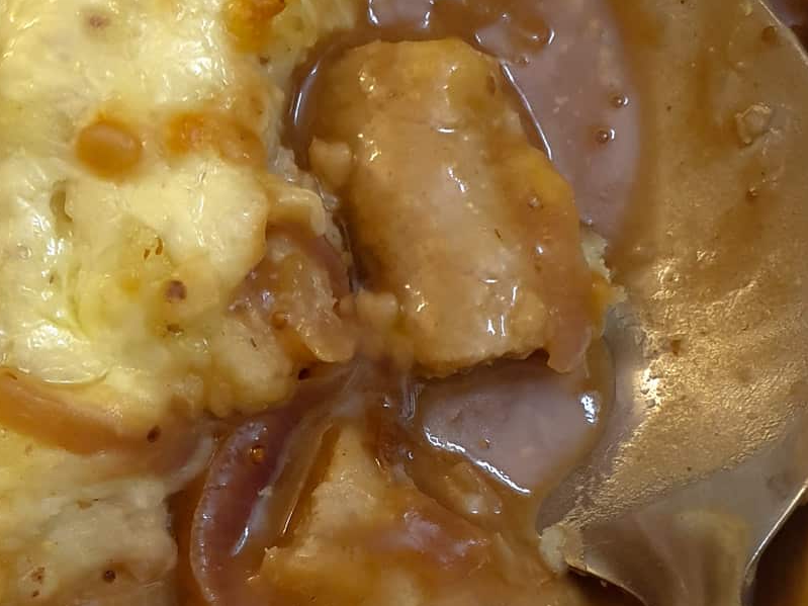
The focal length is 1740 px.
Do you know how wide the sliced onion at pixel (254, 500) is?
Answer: 1.1 centimeters.
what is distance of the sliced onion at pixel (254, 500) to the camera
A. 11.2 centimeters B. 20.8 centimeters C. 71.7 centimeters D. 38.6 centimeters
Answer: B
